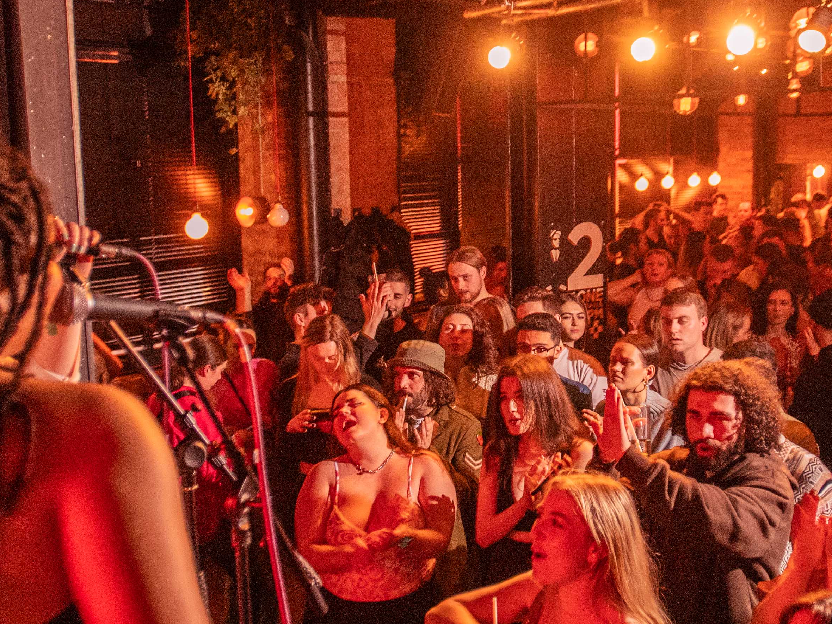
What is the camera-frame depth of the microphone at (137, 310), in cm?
147.6
